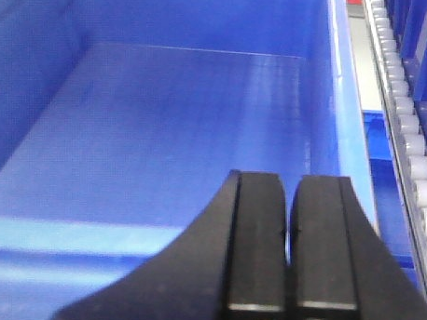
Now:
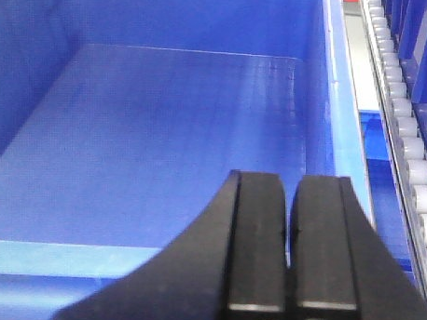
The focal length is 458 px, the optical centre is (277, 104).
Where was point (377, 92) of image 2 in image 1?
[379, 91]
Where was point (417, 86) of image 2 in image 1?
[418, 84]
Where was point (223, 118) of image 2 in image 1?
[230, 115]
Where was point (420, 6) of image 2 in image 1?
[422, 7]
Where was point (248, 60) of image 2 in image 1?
[254, 59]
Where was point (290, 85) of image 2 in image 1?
[295, 83]
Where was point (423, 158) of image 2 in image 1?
[424, 154]
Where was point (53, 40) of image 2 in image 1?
[65, 38]
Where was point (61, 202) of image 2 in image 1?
[74, 194]
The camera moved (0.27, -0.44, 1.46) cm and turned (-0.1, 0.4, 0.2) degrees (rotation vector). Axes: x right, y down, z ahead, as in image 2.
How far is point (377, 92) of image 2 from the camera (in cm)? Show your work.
Same point in image 1: (379, 91)
Lens distortion: small
Without the rotation = (379, 91) rotated by (0.1, -0.4, -0.2) degrees = (376, 90)
Shift in y = 90 − 92 = -2 px, too small to triangulate
Estimated depth ≈ 61.5 cm
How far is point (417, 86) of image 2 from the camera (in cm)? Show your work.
Same point in image 1: (418, 84)
Lens distortion: small
Without the rotation = (418, 84) rotated by (0.1, -0.4, -0.2) degrees = (414, 83)
Shift in x = 414 − 417 = -3 px, too small to triangulate
Estimated depth ≈ 53.3 cm
